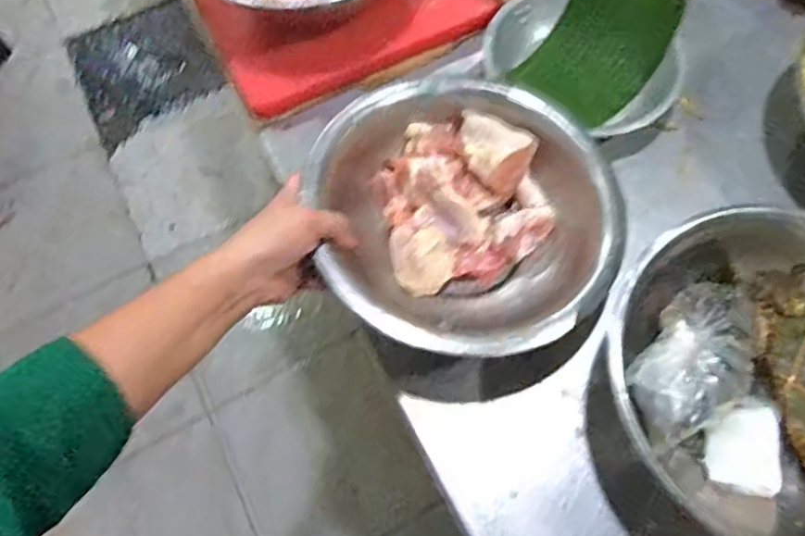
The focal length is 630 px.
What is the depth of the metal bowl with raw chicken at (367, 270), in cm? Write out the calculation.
Endpoints: (304, 198), (624, 200)
Actual size ≈ 28.5 cm
Size in pixels = √((624 − 304)² + (200 − 198)²) = 320 px
Depth = focal length × actual size ÷ size in pixels = 630 × 28.5 ÷ 320 = 56.1 cm
